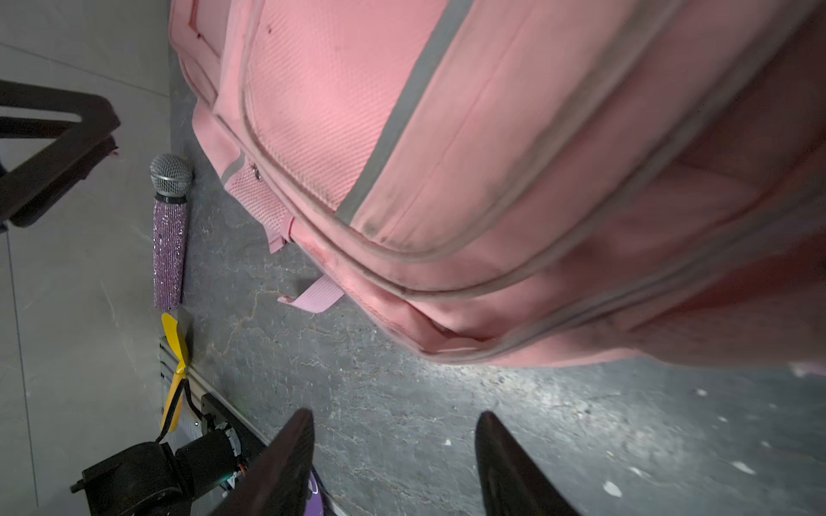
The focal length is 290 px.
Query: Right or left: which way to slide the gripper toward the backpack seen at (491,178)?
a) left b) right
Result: b
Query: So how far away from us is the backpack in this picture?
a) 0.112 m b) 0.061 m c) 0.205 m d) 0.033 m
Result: a
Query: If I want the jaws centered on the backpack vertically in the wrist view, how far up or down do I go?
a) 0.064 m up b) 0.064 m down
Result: a
